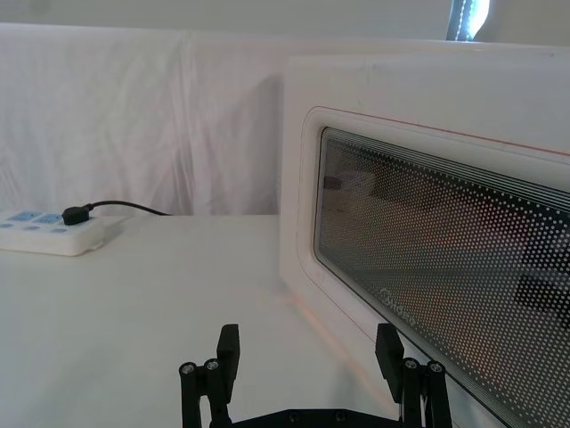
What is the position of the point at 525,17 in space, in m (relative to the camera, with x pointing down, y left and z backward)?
(-0.471, -0.570, -0.839)

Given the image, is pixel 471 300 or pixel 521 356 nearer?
pixel 521 356

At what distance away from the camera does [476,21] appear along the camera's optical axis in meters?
0.83

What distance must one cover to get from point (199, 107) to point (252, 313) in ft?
1.31

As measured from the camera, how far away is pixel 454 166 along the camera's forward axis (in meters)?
0.19

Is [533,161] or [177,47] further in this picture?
[177,47]

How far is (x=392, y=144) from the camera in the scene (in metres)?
0.23

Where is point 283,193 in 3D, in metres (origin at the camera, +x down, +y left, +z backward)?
(-0.021, 0.005, -0.369)

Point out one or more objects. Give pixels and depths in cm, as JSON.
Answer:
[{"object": "power strip", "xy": [50, 233], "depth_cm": 46.1}]

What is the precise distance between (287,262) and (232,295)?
0.07 meters

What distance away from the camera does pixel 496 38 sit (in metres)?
0.85

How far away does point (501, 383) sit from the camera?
179mm

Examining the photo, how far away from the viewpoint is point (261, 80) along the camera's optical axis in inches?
24.15

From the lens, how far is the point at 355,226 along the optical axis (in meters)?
0.28

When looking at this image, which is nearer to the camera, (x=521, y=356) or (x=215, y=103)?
(x=521, y=356)

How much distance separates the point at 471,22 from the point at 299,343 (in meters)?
0.88

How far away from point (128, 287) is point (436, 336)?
335mm

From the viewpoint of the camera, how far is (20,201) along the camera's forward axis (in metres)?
0.64
